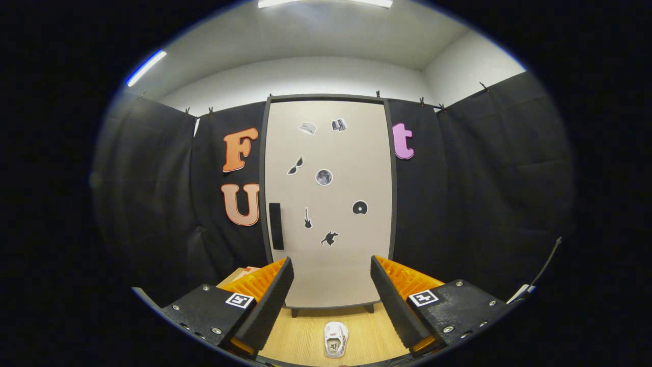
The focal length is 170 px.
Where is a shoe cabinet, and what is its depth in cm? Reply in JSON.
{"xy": [328, 204], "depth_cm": 41.7}
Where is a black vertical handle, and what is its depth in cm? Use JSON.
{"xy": [275, 226], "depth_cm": 39.3}
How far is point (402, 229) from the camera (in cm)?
106.7
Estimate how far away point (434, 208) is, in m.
1.031
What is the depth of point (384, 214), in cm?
42.2
